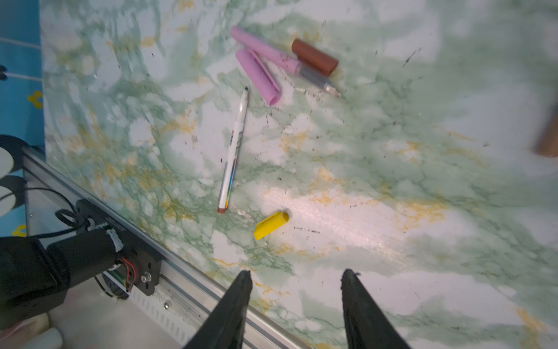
Scrolling through this picture from its upper end, which of the pink cap at pixel (257,75) or the white pen at pixel (234,151) do you come across first?
The pink cap.

If each object's y is its pixel distance from the top edge of the image, which is farther from zero, the white pen at pixel (234,151) or the pink cap at pixel (257,75)?
The white pen.

